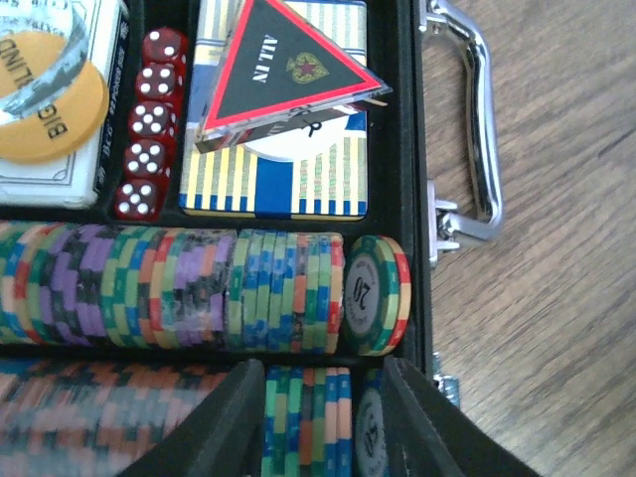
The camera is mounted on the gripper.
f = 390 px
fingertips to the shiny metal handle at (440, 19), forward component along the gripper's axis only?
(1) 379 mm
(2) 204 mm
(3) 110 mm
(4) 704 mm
(3)
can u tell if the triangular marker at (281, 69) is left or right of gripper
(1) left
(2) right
(1)
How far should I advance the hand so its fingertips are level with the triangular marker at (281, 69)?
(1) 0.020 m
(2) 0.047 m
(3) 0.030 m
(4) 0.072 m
(4)
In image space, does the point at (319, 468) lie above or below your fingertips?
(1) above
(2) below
(2)
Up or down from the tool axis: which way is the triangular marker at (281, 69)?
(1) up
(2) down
(1)
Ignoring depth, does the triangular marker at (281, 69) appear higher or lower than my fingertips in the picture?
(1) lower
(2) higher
(2)
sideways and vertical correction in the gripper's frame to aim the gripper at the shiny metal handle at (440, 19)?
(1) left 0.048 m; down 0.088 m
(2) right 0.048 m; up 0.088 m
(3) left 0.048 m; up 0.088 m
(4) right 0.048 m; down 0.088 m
(2)
